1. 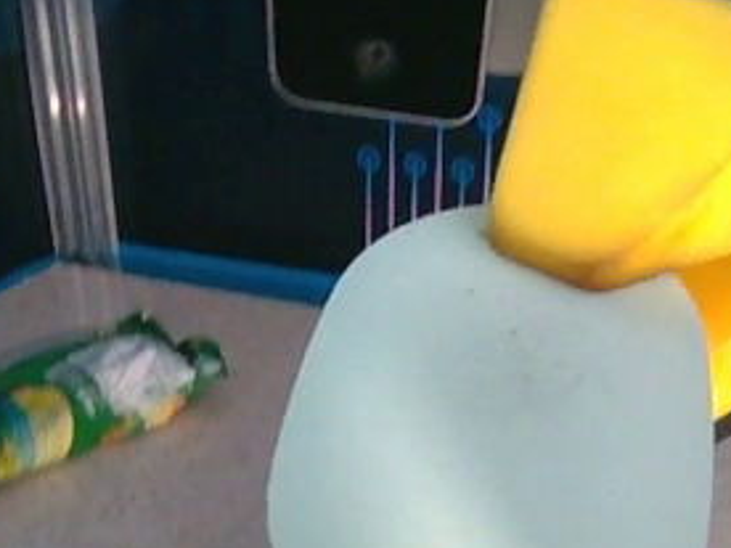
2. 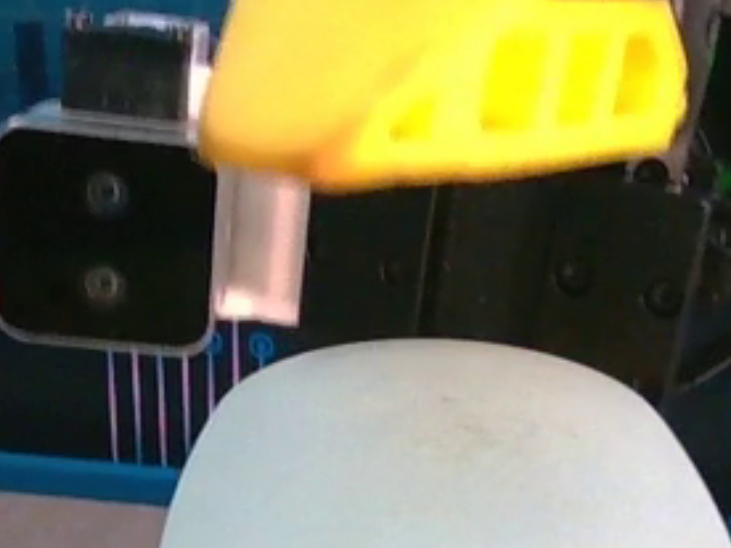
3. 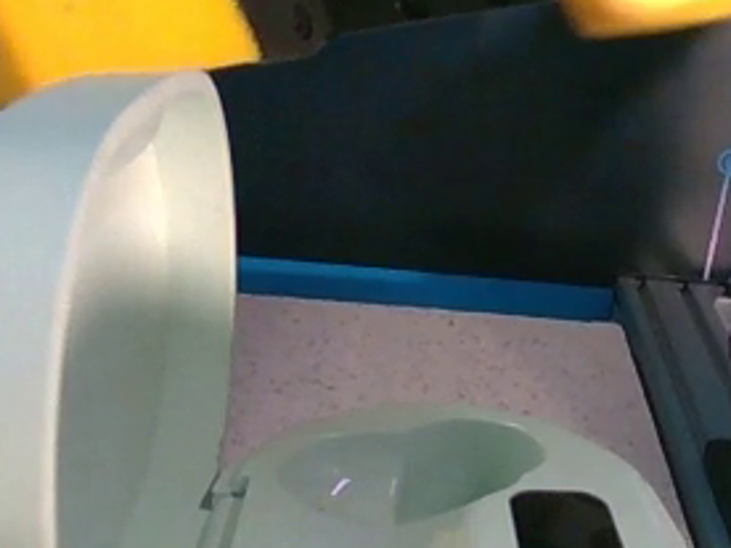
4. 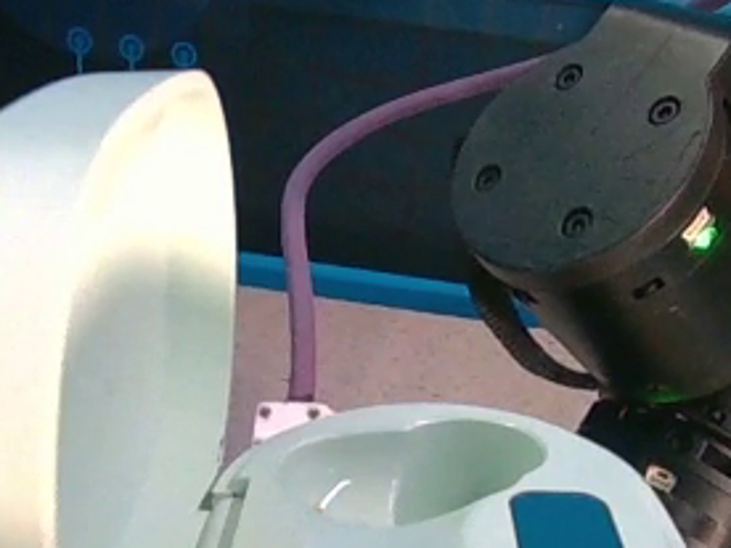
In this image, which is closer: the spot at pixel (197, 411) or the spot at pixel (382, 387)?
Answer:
the spot at pixel (197, 411)
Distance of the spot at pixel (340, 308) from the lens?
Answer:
661 mm
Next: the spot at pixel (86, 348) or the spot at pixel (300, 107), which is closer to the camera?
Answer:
the spot at pixel (86, 348)
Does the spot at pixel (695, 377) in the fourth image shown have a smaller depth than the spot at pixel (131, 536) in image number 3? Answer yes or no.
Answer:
no
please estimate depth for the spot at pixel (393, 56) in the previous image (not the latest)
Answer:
659 mm
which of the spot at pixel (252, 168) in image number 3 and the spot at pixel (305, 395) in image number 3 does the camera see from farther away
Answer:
the spot at pixel (252, 168) in image number 3
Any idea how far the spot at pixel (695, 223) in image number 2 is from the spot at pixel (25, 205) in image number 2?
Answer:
117 mm
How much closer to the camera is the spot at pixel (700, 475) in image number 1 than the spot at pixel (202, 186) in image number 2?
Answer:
100 mm
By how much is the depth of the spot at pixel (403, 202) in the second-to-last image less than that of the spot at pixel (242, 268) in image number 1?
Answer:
134 mm
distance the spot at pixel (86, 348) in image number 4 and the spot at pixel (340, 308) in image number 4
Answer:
585 mm
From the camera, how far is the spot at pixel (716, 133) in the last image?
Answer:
185 mm
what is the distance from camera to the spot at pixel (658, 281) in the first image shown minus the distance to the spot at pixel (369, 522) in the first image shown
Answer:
21 mm
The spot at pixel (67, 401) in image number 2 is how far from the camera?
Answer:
753 mm
